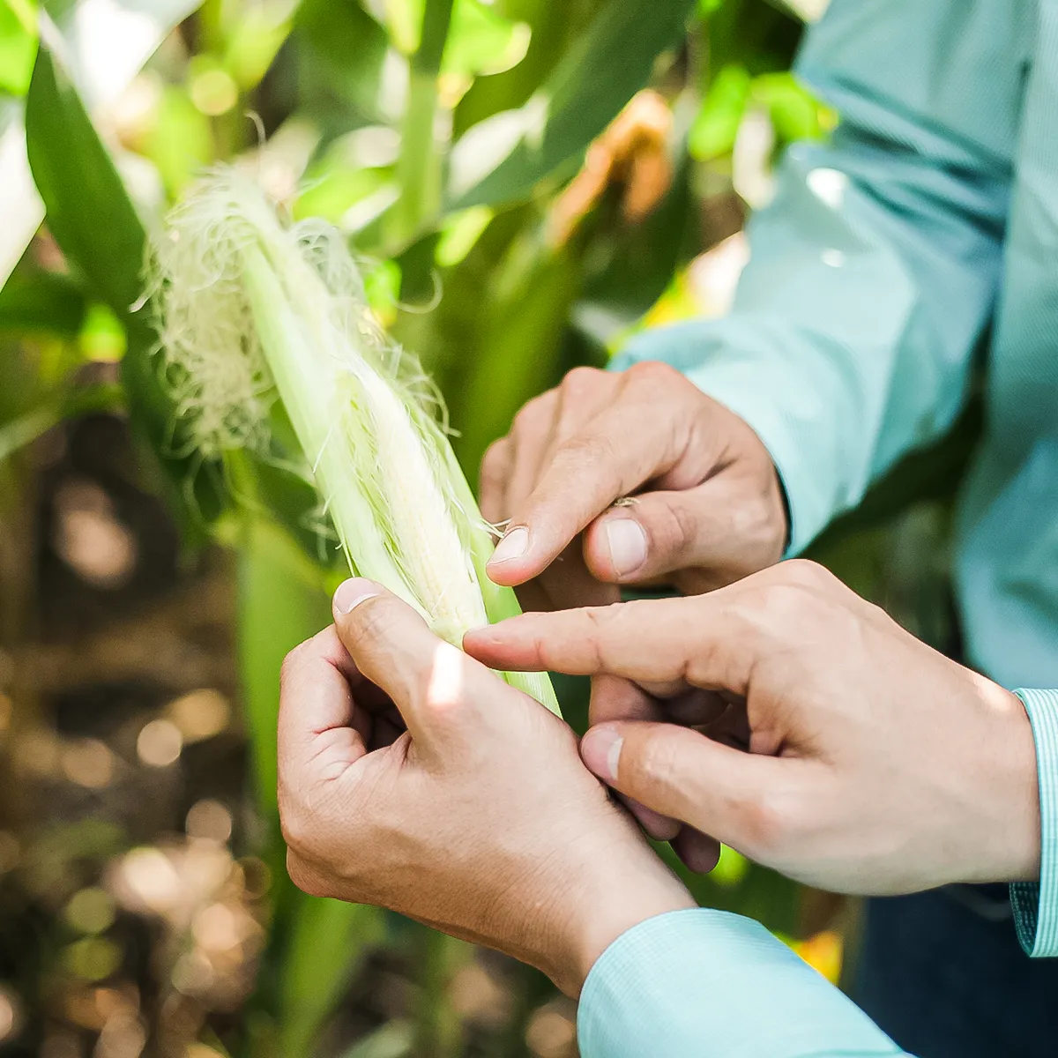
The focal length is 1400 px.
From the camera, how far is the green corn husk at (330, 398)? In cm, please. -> 40.4 cm.
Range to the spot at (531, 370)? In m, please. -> 0.531 m.
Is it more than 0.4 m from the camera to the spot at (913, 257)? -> Yep.
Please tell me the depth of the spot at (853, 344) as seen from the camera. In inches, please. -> 17.7 in.
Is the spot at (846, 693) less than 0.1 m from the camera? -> Nope.
